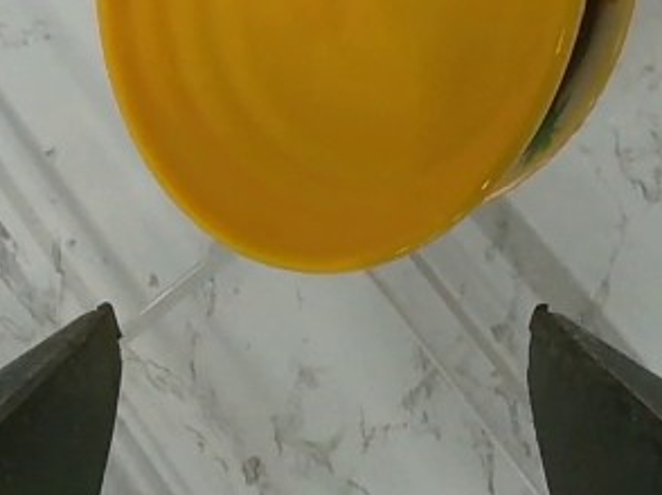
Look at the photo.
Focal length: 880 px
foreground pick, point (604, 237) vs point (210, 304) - point (604, 237)
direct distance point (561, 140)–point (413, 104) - 1.3in
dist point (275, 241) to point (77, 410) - 2.9in
